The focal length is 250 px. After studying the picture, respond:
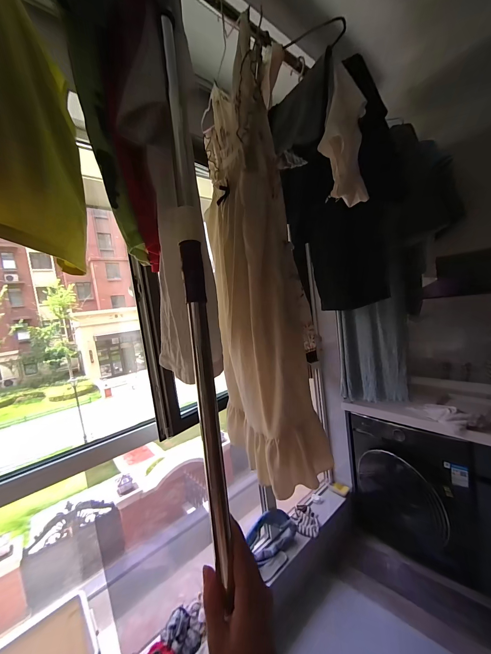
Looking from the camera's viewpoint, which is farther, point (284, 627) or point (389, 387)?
point (284, 627)

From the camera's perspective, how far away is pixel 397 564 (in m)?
1.37

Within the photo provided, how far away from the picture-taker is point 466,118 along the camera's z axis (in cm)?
102.8

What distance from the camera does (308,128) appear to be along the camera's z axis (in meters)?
0.63

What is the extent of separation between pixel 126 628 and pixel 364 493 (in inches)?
53.49

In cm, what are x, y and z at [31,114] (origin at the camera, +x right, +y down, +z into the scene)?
(-31.4, -31.2, 37.3)

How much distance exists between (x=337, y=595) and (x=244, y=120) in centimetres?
203.7

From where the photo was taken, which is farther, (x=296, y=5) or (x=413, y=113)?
(x=413, y=113)

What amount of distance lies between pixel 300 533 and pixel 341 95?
75.86 inches

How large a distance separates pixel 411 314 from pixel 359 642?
4.946ft

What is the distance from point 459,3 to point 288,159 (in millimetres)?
1007

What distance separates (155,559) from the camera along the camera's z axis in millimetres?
1469

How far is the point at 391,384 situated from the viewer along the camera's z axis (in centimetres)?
102.7

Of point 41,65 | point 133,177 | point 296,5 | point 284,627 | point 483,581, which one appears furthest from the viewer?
point 284,627

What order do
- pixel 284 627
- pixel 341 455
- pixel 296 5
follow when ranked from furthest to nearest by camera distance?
pixel 341 455 > pixel 284 627 > pixel 296 5

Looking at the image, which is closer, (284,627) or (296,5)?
(296,5)

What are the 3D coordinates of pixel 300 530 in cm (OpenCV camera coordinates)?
(32.0, 118.6, 148.2)

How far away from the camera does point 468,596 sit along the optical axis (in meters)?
1.14

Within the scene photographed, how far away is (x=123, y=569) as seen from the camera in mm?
1382

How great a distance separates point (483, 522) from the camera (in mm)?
1154

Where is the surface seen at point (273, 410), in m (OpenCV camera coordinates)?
(0.065, 0.191, 0.581)

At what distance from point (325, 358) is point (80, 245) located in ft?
5.25

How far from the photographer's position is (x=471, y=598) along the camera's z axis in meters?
1.13
